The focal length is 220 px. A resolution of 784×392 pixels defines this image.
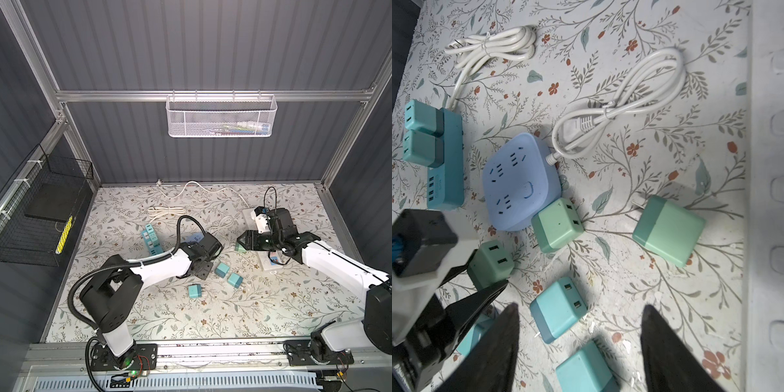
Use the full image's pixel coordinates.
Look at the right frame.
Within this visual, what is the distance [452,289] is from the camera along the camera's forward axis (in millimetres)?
330

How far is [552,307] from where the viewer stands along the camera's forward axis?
21.7 cm

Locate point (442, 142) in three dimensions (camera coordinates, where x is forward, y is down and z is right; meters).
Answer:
(0.342, -0.081, -0.233)

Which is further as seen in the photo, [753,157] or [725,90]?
[725,90]

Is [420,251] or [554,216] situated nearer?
[420,251]

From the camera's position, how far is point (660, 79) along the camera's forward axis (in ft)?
0.741

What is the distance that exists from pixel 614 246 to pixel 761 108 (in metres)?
0.158

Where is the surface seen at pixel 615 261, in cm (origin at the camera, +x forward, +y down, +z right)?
(22.2, 6.1, 2.6)

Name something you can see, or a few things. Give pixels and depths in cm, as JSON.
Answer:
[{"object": "blue socket block", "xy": [520, 181], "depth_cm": 25.6}]

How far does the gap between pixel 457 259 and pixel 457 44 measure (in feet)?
1.202

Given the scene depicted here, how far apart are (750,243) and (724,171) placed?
0.062m

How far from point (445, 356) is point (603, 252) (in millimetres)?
163

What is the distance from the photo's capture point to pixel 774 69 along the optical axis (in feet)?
0.517

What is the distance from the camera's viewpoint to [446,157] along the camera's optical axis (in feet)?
1.111

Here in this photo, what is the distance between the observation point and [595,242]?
0.235 m

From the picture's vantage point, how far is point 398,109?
51.0 centimetres

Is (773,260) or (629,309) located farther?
(629,309)

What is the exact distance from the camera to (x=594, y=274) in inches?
9.07
